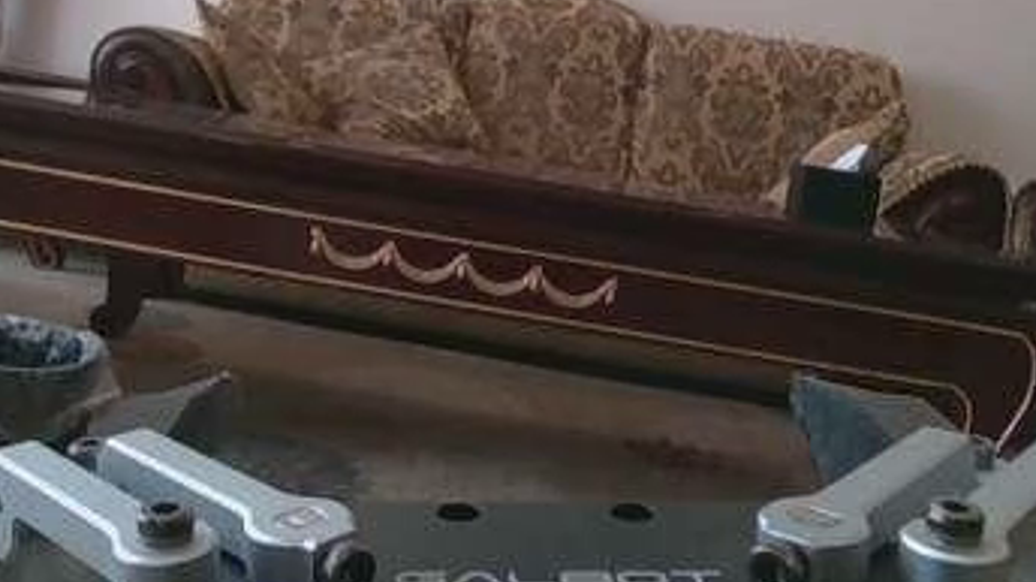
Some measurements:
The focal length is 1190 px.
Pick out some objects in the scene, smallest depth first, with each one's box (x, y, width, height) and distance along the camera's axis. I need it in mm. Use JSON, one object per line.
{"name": "black tissue box", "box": [786, 166, 93, 66], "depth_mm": 1870}
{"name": "patterned cushion", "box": [307, 27, 178, 121], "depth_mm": 3321}
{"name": "patterned cushion", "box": [629, 24, 271, 175], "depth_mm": 3427}

